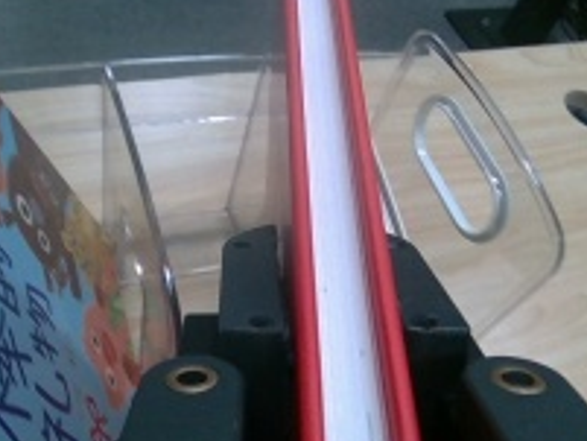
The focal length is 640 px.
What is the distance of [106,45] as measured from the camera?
4.822 feet

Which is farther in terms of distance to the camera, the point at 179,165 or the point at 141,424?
the point at 179,165

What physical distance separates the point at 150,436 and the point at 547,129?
548mm

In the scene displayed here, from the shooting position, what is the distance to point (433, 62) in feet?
1.090

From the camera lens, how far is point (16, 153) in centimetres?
25.2

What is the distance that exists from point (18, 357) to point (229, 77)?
0.185 meters

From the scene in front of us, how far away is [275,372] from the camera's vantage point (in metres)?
0.081

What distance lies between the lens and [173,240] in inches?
15.44

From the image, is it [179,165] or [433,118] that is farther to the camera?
[179,165]

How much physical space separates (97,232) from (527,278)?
0.219 metres

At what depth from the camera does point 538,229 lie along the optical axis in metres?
0.276

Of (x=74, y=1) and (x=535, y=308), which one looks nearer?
(x=535, y=308)

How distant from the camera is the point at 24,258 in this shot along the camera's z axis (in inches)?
8.64

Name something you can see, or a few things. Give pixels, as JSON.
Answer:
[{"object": "red book", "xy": [343, 141]}]

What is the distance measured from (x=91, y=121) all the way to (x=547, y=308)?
31.4 centimetres

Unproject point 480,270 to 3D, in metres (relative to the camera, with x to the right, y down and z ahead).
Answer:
(0.090, 0.025, 0.313)

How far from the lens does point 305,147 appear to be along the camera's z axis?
0.098 metres

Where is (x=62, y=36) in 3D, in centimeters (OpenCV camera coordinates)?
(-53.0, -42.0, 145.3)
